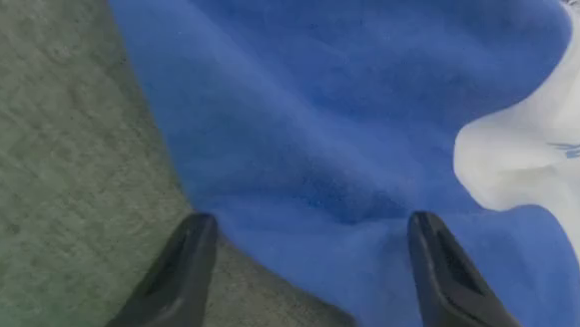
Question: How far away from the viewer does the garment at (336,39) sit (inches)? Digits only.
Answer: 4.2

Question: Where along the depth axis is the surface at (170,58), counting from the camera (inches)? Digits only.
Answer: 3.5

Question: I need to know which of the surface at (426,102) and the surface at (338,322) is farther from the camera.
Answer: surface at (338,322)

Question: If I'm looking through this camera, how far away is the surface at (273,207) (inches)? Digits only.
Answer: 4.4

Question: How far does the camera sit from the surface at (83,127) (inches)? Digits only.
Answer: 4.0

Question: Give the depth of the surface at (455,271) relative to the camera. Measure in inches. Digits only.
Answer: 3.4

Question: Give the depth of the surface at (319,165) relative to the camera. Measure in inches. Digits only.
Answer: 4.2

